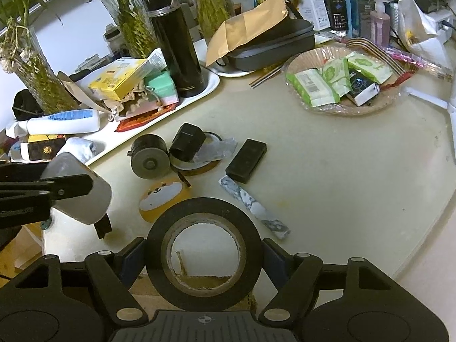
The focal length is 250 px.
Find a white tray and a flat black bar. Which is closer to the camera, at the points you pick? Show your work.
White tray: pixel (211, 82), depth ≈ 50.2 cm
Flat black bar: pixel (246, 161), depth ≈ 33.8 cm
Comparison: 33.8 < 50.2
Answer: flat black bar
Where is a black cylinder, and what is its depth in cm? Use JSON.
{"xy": [149, 157], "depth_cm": 35.6}
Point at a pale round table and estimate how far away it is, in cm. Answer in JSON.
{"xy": [342, 184], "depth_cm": 28.9}
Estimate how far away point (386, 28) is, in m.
0.396
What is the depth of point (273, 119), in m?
0.398
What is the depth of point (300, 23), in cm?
43.3
